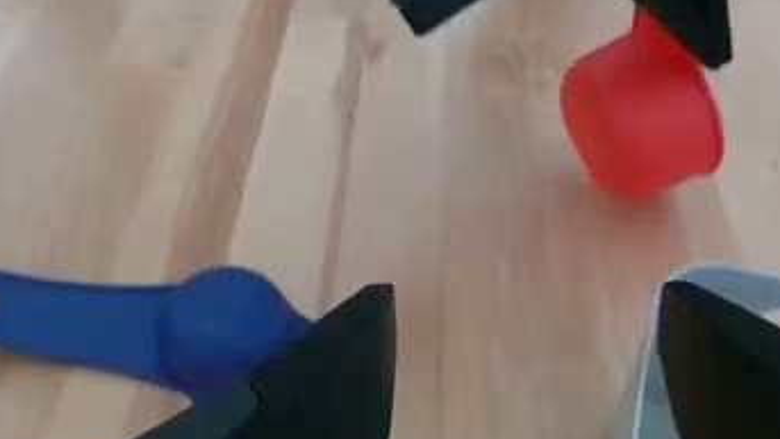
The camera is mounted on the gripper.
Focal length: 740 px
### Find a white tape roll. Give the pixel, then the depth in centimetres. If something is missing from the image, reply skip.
skip

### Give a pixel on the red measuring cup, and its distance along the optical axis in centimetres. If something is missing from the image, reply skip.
(644, 121), 31.3 cm

